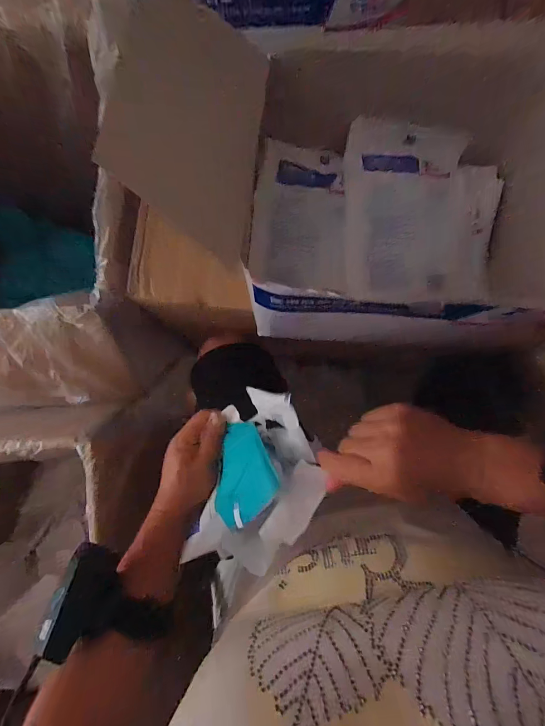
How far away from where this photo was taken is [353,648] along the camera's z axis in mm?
161

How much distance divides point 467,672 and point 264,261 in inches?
12.15

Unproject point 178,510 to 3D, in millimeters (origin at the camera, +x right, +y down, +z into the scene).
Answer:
(-92, 145, 315)

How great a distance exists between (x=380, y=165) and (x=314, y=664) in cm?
40.0

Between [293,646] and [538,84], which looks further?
[538,84]

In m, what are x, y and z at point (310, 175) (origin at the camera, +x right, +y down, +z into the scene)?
(0.039, -0.192, 0.329)

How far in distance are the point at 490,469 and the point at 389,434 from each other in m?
0.078

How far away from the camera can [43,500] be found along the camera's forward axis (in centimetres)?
78.9

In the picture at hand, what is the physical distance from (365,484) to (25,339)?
0.457 meters

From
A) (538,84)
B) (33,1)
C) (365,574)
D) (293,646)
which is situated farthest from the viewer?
(33,1)

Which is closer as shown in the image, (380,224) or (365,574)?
(365,574)

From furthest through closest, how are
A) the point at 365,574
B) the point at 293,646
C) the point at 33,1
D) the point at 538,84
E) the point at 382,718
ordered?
the point at 33,1 → the point at 538,84 → the point at 365,574 → the point at 293,646 → the point at 382,718

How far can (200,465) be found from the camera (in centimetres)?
33.6

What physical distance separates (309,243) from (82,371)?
1.254ft

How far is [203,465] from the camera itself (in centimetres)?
33.7

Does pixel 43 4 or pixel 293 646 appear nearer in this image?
pixel 293 646

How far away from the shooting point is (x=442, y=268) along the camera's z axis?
1.094 ft

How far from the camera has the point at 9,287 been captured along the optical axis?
77.0cm

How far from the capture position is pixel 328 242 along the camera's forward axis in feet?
1.055

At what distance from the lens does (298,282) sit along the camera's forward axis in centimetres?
31.5

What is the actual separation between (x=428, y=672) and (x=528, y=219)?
38.9 centimetres

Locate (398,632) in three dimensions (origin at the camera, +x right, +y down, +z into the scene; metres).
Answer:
(0.064, 0.138, 0.164)

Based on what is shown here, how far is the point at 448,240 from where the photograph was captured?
0.335 metres
